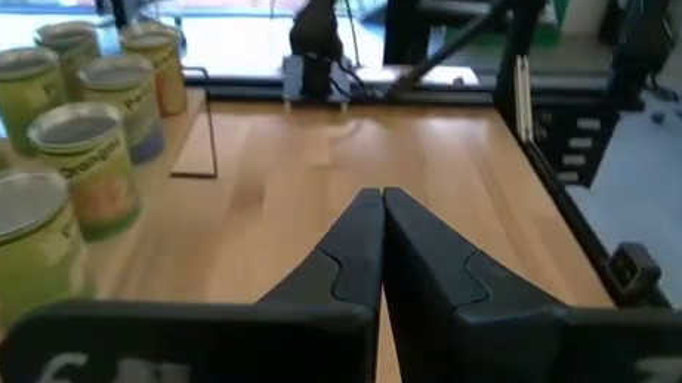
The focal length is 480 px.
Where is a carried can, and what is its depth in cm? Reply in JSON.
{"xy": [116, 77], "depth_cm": 45.5}
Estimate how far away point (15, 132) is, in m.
0.482
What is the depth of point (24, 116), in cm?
47.4
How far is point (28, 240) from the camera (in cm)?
28.9
